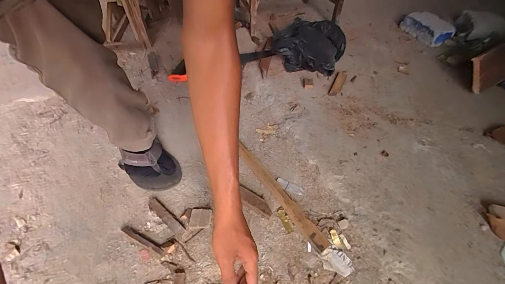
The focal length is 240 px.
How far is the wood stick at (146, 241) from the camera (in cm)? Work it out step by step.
Opposite edges: (122, 227), (165, 255)
Physical span ≈ 10.9 cm
Span in pixels = √((165 - 122)² + (255 - 227)²) = 51 px
Depth = focal length × physical span / span in pixels = 240 × 10.9 / 51 = 51.3 cm
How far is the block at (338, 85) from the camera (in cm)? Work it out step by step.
Opposite edges: (344, 71), (332, 96)
Physical span ≈ 9.3 cm
Span in pixels = √((344 - 332)² + (96 - 71)²) = 28 px
Depth = focal length × physical span / span in pixels = 240 × 9.3 / 28 = 79.7 cm
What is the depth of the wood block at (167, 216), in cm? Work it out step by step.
Opposite edges: (149, 199), (183, 233)
Physical span ≈ 11.1 cm
Span in pixels = √((183 - 149)² + (233 - 199)²) = 48 px
Depth = focal length × physical span / span in pixels = 240 × 11.1 / 48 = 55.5 cm
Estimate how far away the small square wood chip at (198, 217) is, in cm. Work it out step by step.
Opposite edges: (189, 218), (211, 218)
Physical span ≈ 5.0 cm
Span in pixels = 211 - 189 = 22 px
Depth = focal length × physical span / span in pixels = 240 × 5.0 / 22 = 54.5 cm
